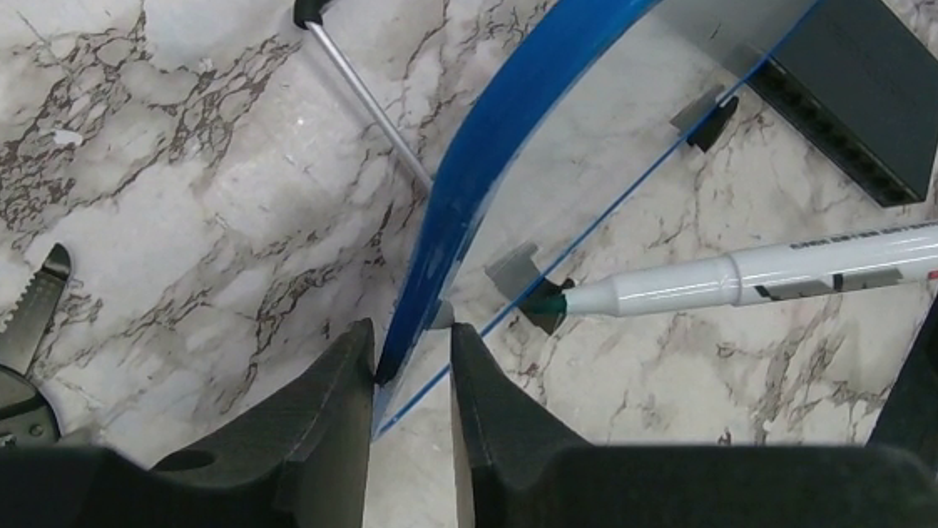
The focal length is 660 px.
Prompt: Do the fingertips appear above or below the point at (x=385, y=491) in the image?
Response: above

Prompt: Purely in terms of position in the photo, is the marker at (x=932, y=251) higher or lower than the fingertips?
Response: higher

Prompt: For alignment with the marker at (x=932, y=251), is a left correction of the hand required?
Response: no

